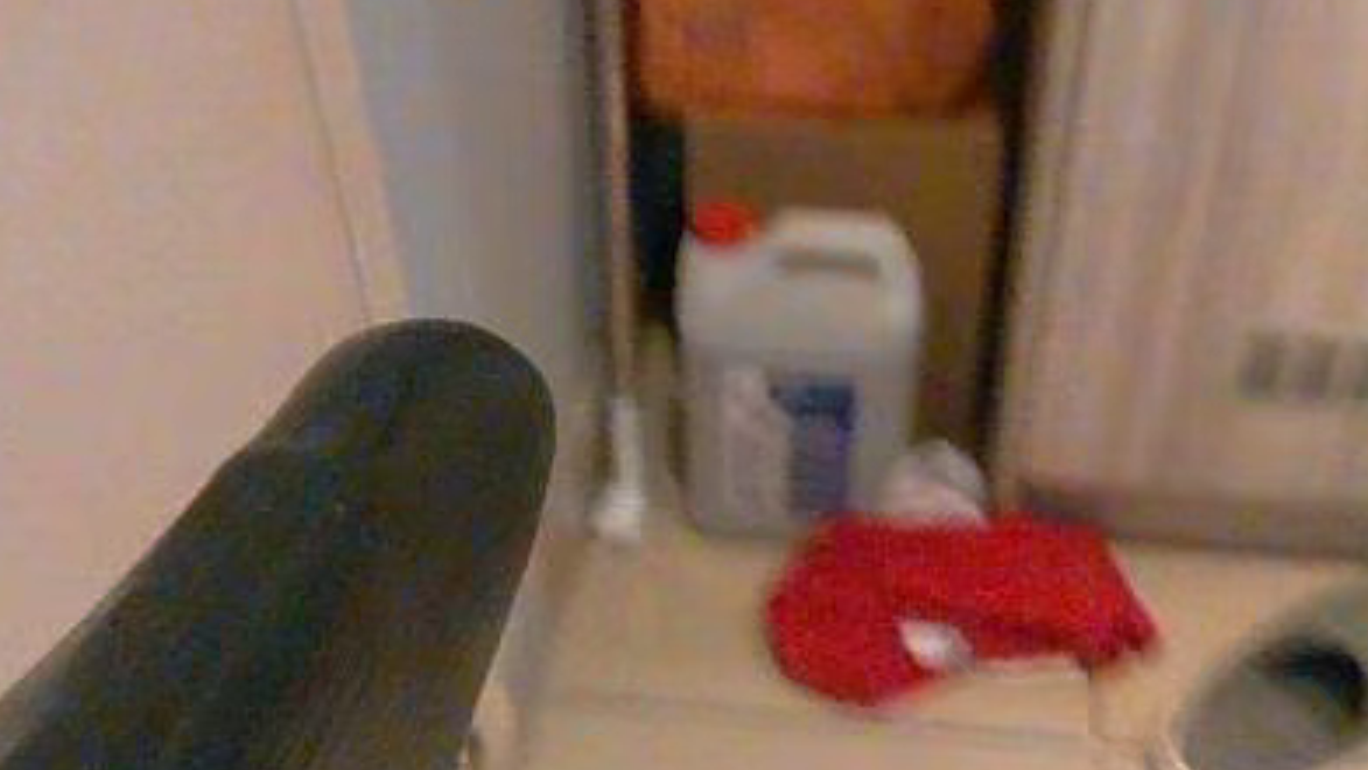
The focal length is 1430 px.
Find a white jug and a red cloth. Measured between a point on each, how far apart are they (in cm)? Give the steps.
White jug: pixel (795, 365), depth ≈ 95.3 cm
Red cloth: pixel (956, 596), depth ≈ 98.2 cm
Difference across the image ≈ 19.4 cm
Depth difference = 98.2 − 95.3 = 2.9 cm
Distance = √(difference across the image² + depth difference²) = √(19.4² + 2.9²) = 19.6 cm
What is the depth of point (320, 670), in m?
0.066
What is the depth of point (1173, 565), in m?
1.050
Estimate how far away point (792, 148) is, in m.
0.962
